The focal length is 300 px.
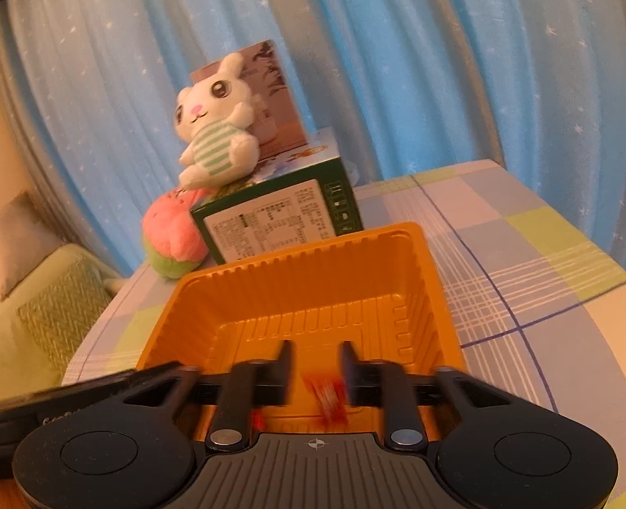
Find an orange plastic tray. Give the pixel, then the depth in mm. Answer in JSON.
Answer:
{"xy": [431, 286], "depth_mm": 208}

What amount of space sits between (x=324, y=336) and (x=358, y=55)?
0.523m

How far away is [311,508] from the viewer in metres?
0.037

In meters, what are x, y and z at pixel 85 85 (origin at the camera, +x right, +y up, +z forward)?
(-0.764, 0.589, 0.713)

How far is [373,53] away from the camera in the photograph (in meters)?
0.531

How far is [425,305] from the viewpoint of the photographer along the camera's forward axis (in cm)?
21.0

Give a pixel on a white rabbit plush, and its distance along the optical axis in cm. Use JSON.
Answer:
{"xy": [215, 121], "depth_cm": 35.4}

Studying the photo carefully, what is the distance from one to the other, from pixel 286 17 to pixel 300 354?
1.843 ft

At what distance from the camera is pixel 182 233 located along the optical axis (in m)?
0.436

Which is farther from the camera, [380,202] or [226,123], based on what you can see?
[380,202]

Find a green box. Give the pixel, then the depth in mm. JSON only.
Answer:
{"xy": [276, 220], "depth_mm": 374}

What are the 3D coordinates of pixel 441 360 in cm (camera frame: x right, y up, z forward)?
(7.7, -6.2, 16.5)

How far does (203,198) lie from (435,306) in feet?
1.059

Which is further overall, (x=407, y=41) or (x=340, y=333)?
(x=407, y=41)

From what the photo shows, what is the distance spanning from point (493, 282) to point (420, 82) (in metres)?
0.478

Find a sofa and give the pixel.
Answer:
[36, 303]

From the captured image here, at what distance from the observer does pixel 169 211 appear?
1.556ft

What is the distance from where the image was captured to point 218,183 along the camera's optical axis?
15.07 inches

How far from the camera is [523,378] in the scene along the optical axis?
0.596 feet

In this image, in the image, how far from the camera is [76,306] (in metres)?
0.922
